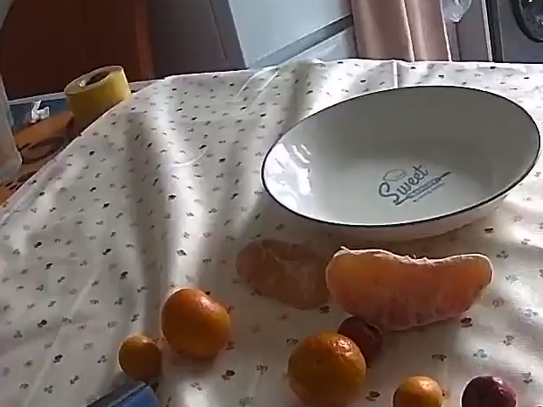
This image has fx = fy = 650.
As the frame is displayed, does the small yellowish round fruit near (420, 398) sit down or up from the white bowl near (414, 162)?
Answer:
Down
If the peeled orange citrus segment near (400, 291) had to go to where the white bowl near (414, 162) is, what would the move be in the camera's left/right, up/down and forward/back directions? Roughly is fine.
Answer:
Right: 21 millimetres / up: 89 millimetres / forward: 160 millimetres
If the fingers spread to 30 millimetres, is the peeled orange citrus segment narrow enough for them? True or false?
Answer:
False
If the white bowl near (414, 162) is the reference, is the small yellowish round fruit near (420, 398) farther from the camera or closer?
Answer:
Closer
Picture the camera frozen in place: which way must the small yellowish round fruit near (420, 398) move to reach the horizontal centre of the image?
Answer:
Left
